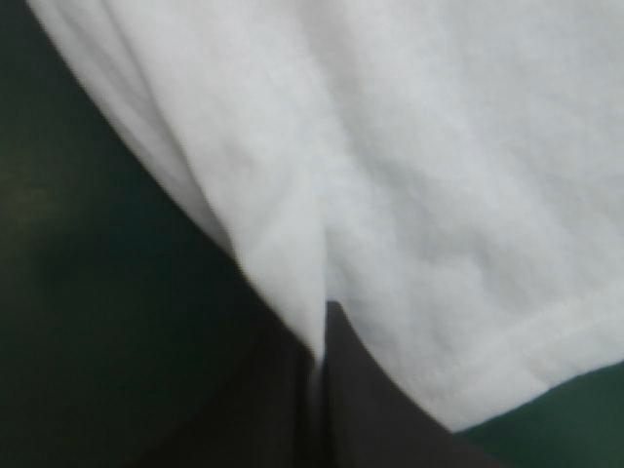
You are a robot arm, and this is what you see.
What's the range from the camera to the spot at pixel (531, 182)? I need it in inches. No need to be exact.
The spot at pixel (531, 182) sits about 5 in away.
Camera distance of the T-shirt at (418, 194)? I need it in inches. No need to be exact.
Depth: 4 in.
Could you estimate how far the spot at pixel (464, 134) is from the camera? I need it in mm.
About 110 mm from the camera.
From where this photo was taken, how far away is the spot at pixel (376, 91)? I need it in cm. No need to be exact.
Its depth is about 10 cm.
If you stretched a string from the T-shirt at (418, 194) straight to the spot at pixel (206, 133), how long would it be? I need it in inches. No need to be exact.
That's roughly 2 in.
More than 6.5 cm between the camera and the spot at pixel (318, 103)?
yes
